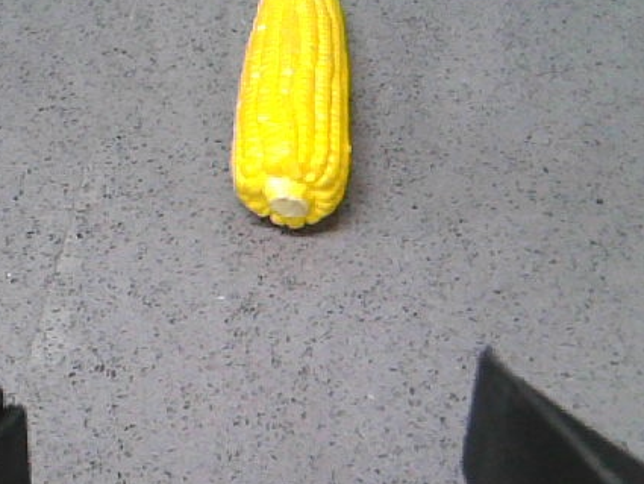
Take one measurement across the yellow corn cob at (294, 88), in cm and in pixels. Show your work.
Physical span ≈ 4.9 cm
Endpoints: (240, 88), (347, 88)
Span in pixels = 347 - 240 = 107 px
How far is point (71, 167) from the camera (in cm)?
35.7
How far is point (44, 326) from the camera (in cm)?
30.6
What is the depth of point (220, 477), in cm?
26.9
